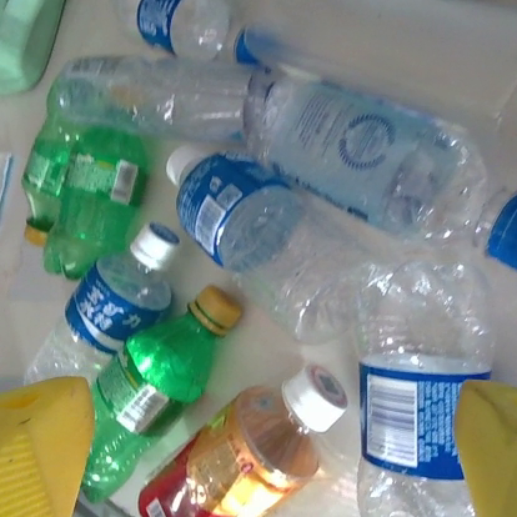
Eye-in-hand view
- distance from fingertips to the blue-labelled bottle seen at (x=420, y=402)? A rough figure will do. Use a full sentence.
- The straight-line distance between the gripper tips and the blue-labelled bottle seen at (x=420, y=402) is 12 cm.
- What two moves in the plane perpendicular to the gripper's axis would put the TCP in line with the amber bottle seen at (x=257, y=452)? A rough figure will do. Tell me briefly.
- Go 1 cm to the left and 14 cm down.
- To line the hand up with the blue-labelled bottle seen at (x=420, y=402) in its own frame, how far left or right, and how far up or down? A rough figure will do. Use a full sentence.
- The gripper should go 6 cm to the right and 8 cm down.
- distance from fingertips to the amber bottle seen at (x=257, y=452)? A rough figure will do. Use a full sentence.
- The straight-line distance between the gripper tips and the amber bottle seen at (x=257, y=452) is 17 cm.
